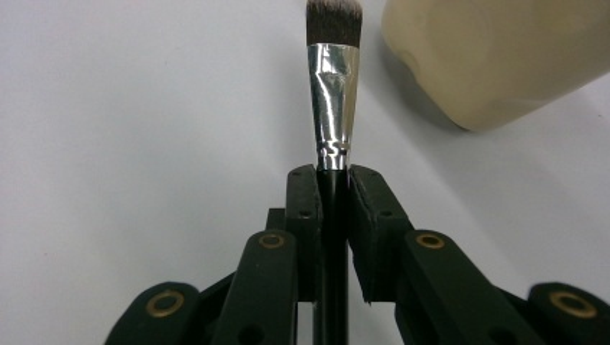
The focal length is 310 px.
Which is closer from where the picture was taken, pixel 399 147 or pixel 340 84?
pixel 340 84

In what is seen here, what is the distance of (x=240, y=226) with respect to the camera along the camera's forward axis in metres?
0.138

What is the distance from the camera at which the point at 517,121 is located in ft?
0.510

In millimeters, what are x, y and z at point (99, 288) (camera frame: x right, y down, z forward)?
(-85, 48, 129)

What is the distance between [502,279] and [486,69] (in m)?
0.091

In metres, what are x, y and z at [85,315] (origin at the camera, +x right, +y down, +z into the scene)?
(-0.089, 0.059, 0.127)

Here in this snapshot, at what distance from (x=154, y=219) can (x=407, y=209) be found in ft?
0.371

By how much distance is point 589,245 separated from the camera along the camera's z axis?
14.2 cm

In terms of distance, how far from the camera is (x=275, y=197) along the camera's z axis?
0.141 metres

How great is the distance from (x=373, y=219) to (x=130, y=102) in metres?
0.132

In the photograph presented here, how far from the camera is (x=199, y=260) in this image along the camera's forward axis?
5.26 inches

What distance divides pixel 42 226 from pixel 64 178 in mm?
22

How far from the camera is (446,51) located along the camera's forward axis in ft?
0.397

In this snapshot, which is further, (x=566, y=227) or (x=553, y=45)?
(x=566, y=227)

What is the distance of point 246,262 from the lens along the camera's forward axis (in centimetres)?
6.1

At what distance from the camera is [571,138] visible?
155mm

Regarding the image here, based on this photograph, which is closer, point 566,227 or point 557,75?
point 557,75
